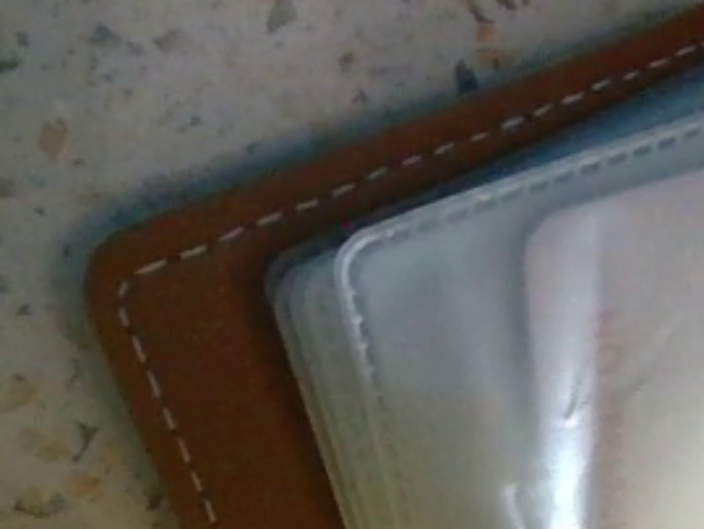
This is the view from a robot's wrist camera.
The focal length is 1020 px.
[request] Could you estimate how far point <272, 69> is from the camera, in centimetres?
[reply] 7.8
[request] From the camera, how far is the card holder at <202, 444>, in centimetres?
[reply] 7.9
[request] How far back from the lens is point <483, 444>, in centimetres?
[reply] 7.8
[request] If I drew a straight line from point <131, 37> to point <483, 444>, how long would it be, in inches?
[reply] 1.6
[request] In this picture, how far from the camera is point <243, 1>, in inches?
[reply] 3.0
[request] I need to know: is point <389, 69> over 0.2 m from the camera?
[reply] Nope.
